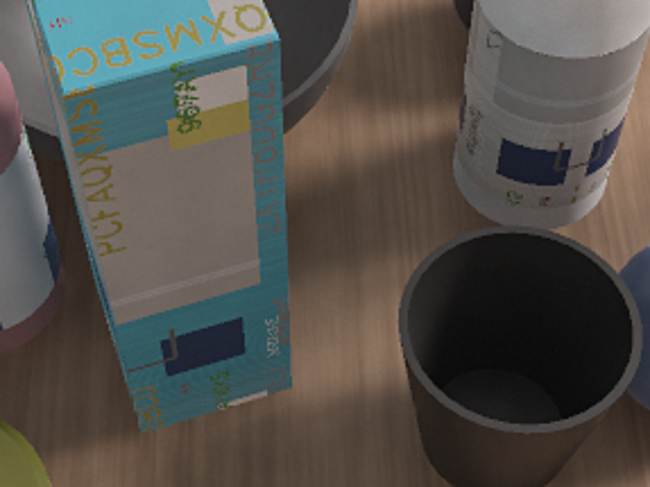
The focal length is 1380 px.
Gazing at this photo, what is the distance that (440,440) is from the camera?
47.1 centimetres

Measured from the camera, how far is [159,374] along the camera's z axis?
486 mm

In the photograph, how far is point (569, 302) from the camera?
488 mm

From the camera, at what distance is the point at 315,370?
0.532 m

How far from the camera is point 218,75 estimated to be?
0.371 m

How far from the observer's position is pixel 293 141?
597mm

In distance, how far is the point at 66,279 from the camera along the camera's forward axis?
556 mm

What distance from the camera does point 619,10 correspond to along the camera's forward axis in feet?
1.544
